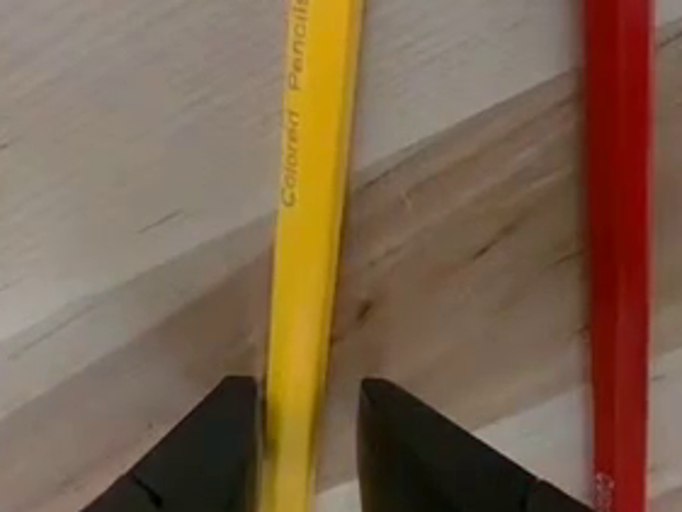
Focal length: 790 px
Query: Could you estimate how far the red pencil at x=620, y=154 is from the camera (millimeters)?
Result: 95
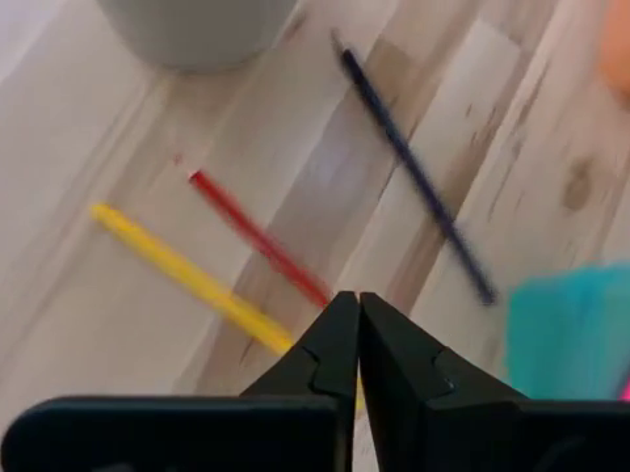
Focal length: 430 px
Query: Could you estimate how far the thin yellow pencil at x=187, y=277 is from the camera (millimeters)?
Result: 203
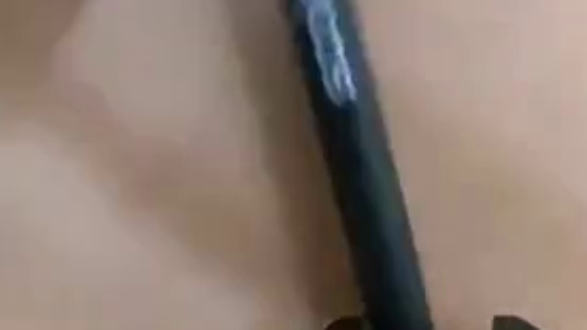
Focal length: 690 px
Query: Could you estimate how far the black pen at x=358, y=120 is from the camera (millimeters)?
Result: 107
